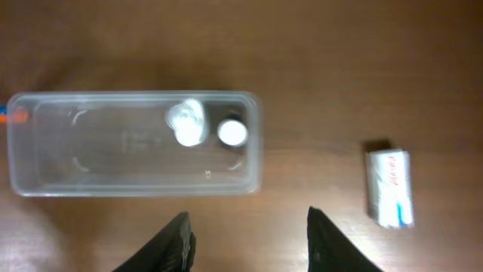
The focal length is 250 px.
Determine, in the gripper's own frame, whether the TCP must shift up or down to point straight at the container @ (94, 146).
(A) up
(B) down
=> (B) down
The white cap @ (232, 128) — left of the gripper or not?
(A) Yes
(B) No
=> (A) Yes
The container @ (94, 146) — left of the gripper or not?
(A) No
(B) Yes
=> (B) Yes
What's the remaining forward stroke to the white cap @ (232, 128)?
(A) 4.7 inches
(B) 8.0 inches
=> (B) 8.0 inches
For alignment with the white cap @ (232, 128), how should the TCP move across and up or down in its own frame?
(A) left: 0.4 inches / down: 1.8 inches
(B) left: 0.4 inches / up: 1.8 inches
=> (A) left: 0.4 inches / down: 1.8 inches
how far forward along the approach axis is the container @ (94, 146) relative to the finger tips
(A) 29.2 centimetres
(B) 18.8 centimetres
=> (A) 29.2 centimetres
